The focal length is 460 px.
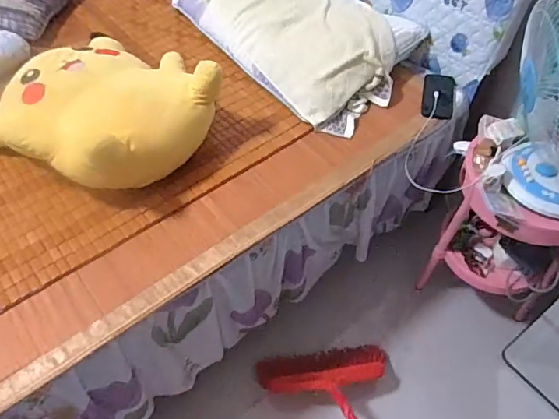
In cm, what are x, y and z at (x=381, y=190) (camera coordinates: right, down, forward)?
(25.1, -4.7, 112.4)

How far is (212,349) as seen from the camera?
1103mm

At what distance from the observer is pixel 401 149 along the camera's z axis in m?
1.064

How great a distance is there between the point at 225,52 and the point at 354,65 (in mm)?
375

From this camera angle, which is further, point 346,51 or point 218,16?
point 218,16

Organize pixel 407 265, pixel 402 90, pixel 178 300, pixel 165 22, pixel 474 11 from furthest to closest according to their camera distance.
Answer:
pixel 407 265, pixel 165 22, pixel 402 90, pixel 474 11, pixel 178 300

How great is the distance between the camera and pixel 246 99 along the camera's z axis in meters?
1.184

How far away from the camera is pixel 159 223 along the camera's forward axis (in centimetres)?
95.9

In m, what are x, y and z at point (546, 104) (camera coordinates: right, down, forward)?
(0.519, -0.204, 0.873)

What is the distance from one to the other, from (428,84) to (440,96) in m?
0.072

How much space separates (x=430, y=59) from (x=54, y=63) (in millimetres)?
916

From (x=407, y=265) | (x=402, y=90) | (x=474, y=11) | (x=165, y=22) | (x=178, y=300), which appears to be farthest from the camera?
(x=407, y=265)

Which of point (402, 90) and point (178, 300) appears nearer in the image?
point (178, 300)

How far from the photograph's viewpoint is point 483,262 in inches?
47.26

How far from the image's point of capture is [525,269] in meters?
1.148

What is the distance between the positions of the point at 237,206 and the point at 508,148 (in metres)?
0.641

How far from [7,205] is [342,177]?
71.9 centimetres

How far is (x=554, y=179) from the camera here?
3.211 ft

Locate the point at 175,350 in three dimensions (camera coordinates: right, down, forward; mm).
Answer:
(-223, 304, 1006)

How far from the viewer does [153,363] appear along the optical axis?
38.35 inches

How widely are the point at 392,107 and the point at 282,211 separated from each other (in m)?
0.418

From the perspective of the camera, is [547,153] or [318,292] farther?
[318,292]

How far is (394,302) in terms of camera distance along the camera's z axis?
64.92 inches
